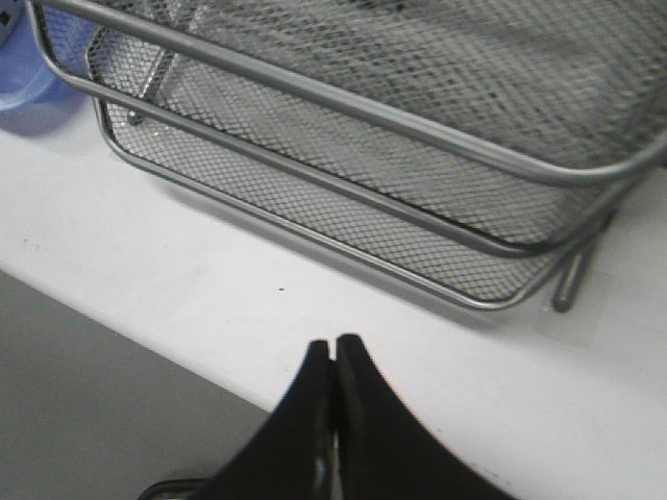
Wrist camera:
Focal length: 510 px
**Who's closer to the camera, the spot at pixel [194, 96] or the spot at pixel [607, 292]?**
the spot at pixel [607, 292]

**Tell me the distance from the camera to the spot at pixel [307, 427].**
7.7 cm

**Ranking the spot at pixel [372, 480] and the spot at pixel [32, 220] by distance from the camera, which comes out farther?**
the spot at pixel [32, 220]

